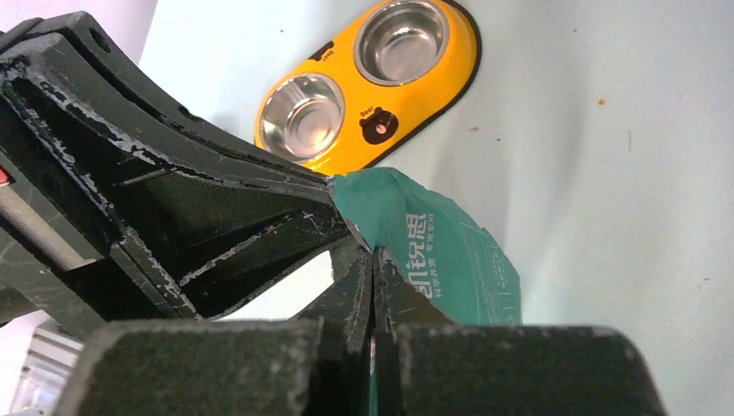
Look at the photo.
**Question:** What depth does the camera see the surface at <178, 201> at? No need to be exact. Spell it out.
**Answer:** one hundred twenty-eight millimetres

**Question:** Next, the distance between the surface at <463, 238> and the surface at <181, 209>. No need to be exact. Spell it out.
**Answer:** one hundred twenty-one millimetres

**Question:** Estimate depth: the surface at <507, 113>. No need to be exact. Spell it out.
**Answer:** five hundred three millimetres

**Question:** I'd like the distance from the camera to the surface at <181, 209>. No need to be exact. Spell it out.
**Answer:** one hundred thirty millimetres

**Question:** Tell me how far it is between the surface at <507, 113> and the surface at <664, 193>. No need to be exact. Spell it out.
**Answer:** one hundred ninety-nine millimetres

